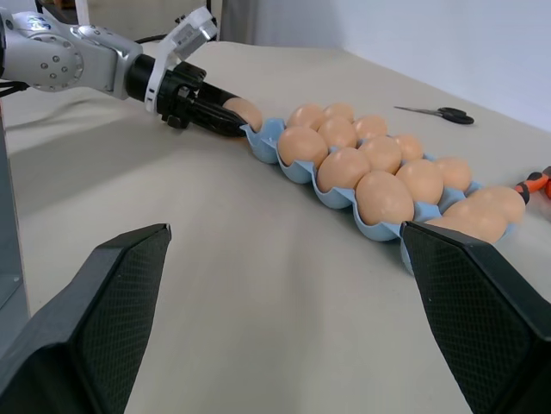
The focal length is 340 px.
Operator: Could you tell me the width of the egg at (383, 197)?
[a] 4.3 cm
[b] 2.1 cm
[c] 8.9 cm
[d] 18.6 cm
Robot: a
